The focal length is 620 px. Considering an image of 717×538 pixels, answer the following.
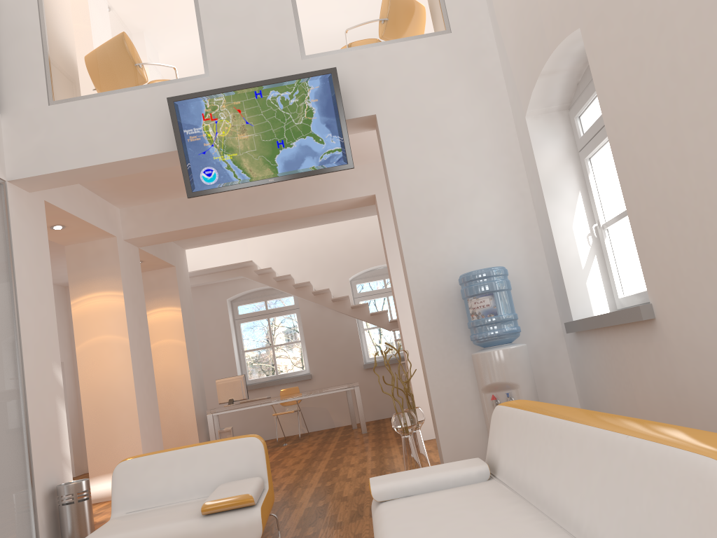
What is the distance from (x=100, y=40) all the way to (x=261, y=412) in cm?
734

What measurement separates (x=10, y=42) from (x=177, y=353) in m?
5.18

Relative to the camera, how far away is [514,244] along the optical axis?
502cm

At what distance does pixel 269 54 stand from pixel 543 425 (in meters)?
4.19

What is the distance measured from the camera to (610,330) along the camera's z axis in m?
3.93

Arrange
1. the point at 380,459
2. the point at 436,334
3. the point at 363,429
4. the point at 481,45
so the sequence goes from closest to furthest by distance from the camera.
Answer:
the point at 436,334 < the point at 481,45 < the point at 380,459 < the point at 363,429

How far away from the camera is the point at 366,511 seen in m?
4.17

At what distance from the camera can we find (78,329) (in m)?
7.27

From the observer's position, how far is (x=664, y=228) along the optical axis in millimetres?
3029

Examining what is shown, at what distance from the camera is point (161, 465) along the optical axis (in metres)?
3.70

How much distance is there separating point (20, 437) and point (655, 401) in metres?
4.49

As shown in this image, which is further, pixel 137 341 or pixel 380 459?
pixel 137 341

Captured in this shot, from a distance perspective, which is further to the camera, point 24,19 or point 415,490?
point 24,19

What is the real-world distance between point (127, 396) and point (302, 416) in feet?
12.7

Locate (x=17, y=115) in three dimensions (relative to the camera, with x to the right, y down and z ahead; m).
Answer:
(-2.91, -1.31, 5.30)

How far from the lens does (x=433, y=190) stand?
511 cm

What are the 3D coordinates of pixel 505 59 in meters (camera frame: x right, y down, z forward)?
(1.21, -1.72, 5.12)

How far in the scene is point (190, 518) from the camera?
123 inches

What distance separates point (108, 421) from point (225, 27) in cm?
453

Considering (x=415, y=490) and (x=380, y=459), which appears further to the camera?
(x=380, y=459)

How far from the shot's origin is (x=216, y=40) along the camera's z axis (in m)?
5.36

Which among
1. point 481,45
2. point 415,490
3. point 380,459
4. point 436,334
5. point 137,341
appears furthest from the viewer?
point 137,341

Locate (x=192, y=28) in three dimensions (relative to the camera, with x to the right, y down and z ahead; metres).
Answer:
(-1.44, -2.10, 5.41)
